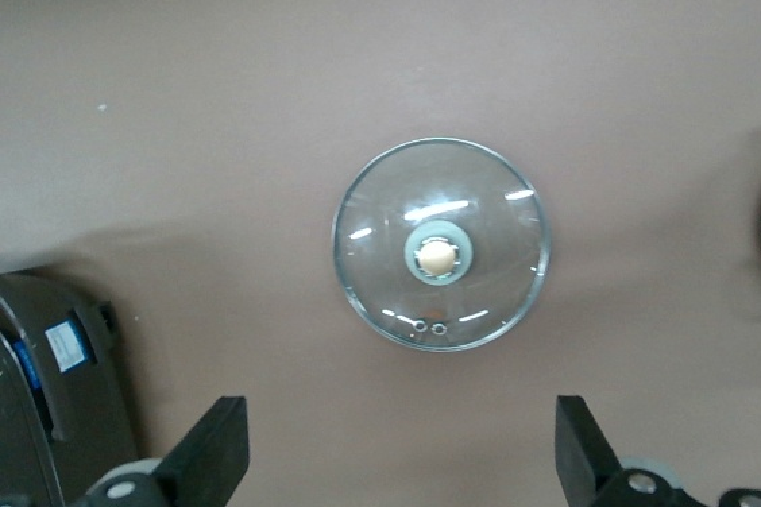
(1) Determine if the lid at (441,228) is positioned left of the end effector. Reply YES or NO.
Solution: NO
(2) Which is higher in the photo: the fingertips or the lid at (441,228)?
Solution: the lid at (441,228)
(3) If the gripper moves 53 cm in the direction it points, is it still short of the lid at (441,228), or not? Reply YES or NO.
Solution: NO
